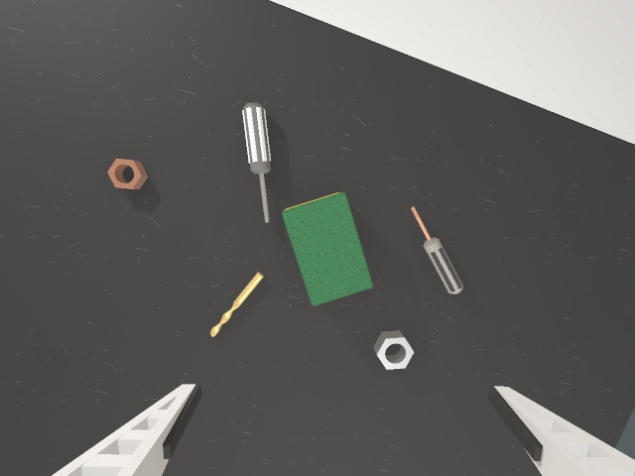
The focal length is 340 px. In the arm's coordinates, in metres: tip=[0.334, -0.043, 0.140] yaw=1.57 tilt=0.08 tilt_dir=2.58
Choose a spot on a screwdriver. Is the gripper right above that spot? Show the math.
Screwdriver: at (258, 146)
Going straight down, the gripper lands at: (317, 269)
Error right in the image ≈ -0.052 m
Error up in the image ≈ 0.106 m
Image right, in the arm's axes = (cos(yaw), sin(yaw)) = (cos(1.57), sin(1.57)) = (0.001, 1.000)
Image up, in the arm's axes = (-sin(yaw), cos(yaw)) = (-1.000, 0.001)
Move = error right * image right + error up * image up = -0.052 * (0.001, 1.000) + 0.106 * (-1.000, 0.001) = (-0.106, -0.052) m
New position = tip + move = (0.334, -0.043) + (-0.106, -0.052) = (0.228, -0.095) m
Length of the move = sqrt((-0.106)^2 + (-0.052)^2) = 0.118 m
Lined up (within 0.02 m)? 0.118 >= 0.02, so no
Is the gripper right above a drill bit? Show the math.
Drill bit: at (237, 302)
Going straight down, the gripper lands at: (317, 269)
Error right in the image ≈ -0.076 m
Error up in the image ≈ -0.041 m
Image right, in the arm's axes = (cos(yaw), sin(yaw)) = (cos(1.57), sin(1.57)) = (0.001, 1.000)
Image up, in the arm's axes = (-sin(yaw), cos(yaw)) = (-1.000, 0.001)
Move = error right * image right + error up * image up = -0.076 * (0.001, 1.000) + (-0.041) * (-1.000, 0.001) = (0.041, -0.076) m
New position = tip + move = (0.334, -0.043) + (0.041, -0.076) = (0.375, -0.119) m
Length of the move = sqrt(0.041^2 + (-0.076)^2) = 0.086 m
Lined up (within 0.02 m)? 0.086 >= 0.02, so no
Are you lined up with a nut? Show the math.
Nut: at (396, 358)
Going straight down, the gripper lands at: (317, 269)
Error right in the image ≈ 0.082 m
Error up in the image ≈ -0.100 m
Image right, in the arm's axes = (cos(yaw), sin(yaw)) = (cos(1.57), sin(1.57)) = (0.001, 1.000)
Image up, in the arm's axes = (-sin(yaw), cos(yaw)) = (-1.000, 0.001)
Move = error right * image right + error up * image up = 0.082 * (0.001, 1.000) + (-0.100) * (-1.000, 0.001) = (0.100, 0.082) m
New position = tip + move = (0.334, -0.043) + (0.100, 0.082) = (0.434, 0.039) m
Length of the move = sqrt(0.100^2 + 0.082^2) = 0.129 m
Lined up (within 0.02 m)? 0.129 >= 0.02, so no
